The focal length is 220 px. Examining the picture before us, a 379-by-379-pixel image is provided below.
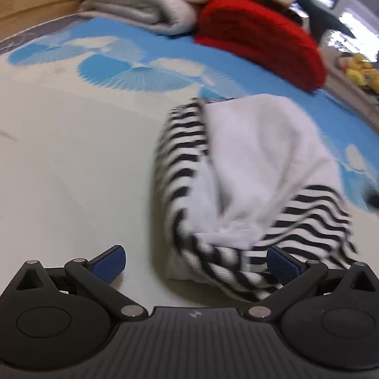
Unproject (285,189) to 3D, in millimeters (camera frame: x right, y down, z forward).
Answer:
(101, 0, 212)

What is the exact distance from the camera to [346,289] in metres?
0.060

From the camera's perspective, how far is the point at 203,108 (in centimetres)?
27.2

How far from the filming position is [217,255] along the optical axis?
0.154 metres

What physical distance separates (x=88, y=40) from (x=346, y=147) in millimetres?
905

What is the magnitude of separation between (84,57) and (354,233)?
733mm

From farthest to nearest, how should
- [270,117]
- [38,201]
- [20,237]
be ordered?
[270,117]
[38,201]
[20,237]

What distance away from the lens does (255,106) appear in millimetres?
280

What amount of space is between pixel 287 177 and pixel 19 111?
1.423 ft

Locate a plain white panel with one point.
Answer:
(250, 187)

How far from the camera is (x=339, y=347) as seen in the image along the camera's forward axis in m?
0.034

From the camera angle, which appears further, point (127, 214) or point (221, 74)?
point (221, 74)

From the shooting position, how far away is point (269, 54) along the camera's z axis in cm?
69.6

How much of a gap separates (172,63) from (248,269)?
0.559m

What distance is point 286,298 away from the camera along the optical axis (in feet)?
0.208

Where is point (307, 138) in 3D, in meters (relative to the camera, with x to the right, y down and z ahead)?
(0.150, -0.066, 0.243)

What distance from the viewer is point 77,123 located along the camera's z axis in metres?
0.296

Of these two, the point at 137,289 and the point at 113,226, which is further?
the point at 113,226
